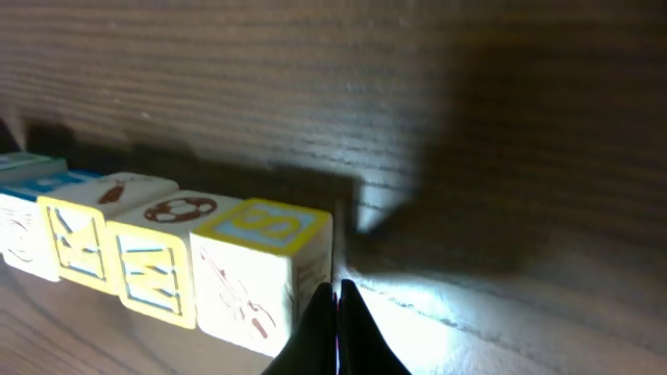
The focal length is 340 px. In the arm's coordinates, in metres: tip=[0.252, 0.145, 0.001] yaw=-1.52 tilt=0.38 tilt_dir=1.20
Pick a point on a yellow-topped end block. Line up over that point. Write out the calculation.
Yellow-topped end block: pixel (265, 234)
Spot straight below the gripper: (346, 283)
Gap right in the picture ≈ -0.015 m
Gap up in the picture ≈ 0.024 m
Picture right, in the arm's axes = (cos(yaw), sin(yaw)) = (cos(-1.52), sin(-1.52)) = (0.051, -0.999)
Picture up, in the arm's axes = (-sin(yaw), cos(yaw)) = (0.999, 0.051)
Move = gap right * picture right + gap up * picture up = -0.015 * (0.051, -0.999) + 0.024 * (0.999, 0.051) = (0.023, 0.016) m
Target = tip + move = (0.252, 0.145) + (0.023, 0.016) = (0.275, 0.161) m
Distance to move = sqrt(0.023^2 + 0.016^2) = 0.028 m
Lined up already (within 0.02 m)? 0.028 >= 0.02, so no
